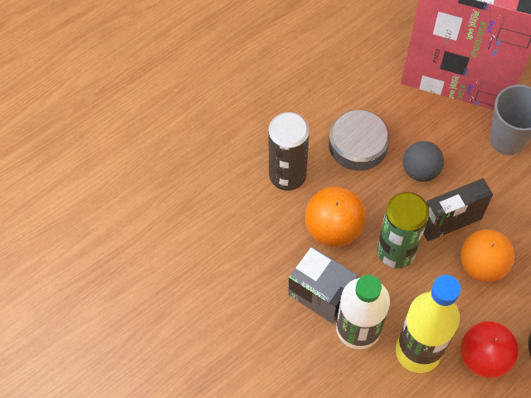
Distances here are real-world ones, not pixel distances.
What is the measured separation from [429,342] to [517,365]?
18.5cm

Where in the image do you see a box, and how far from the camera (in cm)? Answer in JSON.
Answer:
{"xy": [457, 209], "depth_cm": 127.9}

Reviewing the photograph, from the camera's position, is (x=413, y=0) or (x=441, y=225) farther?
(x=413, y=0)

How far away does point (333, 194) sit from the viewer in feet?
4.25

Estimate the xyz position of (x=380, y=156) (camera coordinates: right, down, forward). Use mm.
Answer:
(160, -60, 1371)

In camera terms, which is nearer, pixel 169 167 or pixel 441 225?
pixel 441 225

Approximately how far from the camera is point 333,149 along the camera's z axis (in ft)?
4.53

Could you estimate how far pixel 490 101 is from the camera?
4.651 feet

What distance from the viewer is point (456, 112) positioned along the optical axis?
1.43 m

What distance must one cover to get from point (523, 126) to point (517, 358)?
35.1cm

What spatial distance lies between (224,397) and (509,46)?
0.59 metres

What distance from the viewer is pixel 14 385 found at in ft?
4.14

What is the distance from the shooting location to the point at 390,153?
4.607 ft

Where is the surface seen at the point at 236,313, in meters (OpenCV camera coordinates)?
(-0.038, 0.151, 1.302)

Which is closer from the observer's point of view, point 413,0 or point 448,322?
point 448,322

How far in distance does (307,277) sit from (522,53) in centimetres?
41.2

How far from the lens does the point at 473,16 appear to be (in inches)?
49.83

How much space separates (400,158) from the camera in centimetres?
140.1

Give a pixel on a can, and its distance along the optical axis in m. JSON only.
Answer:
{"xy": [402, 230], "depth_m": 1.211}
